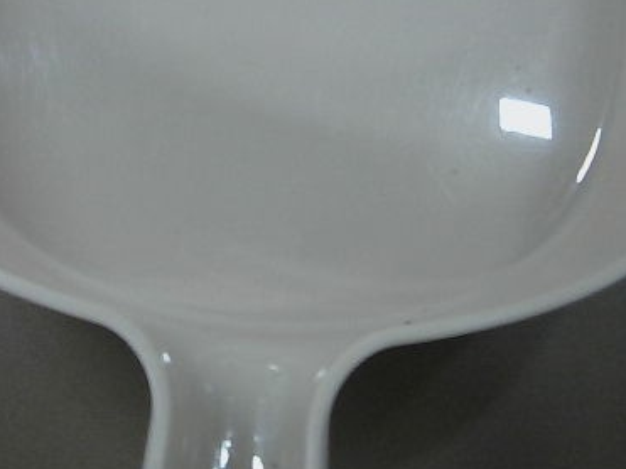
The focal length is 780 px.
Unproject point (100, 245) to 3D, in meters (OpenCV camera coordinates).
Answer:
(-0.056, 0.003, 0.207)

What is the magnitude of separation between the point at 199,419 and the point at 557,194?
0.114m

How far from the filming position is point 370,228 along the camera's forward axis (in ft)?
0.696

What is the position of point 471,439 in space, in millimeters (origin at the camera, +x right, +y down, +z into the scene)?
(40, 51, 201)

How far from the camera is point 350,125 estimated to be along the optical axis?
220mm

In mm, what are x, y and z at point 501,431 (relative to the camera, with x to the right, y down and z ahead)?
(48, 49, 202)

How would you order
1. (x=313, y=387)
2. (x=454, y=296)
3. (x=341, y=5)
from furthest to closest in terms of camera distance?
(x=341, y=5) → (x=454, y=296) → (x=313, y=387)

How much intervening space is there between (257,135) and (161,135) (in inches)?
1.05

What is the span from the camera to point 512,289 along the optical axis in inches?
7.83

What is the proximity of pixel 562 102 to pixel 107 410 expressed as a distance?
15.0 cm

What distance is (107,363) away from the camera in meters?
0.200

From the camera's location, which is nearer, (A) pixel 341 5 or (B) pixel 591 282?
(B) pixel 591 282

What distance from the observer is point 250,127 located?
8.58 inches

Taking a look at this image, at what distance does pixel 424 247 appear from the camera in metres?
0.212

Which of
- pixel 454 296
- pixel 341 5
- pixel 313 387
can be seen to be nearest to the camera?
pixel 313 387

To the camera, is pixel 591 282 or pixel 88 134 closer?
pixel 591 282

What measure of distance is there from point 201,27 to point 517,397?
134mm

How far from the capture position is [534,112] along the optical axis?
0.734ft

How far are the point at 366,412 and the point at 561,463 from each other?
0.163 feet

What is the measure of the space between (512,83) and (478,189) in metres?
0.035

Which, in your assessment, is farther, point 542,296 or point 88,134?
point 88,134

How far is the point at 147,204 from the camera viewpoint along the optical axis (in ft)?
0.690

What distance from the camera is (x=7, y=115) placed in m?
0.215
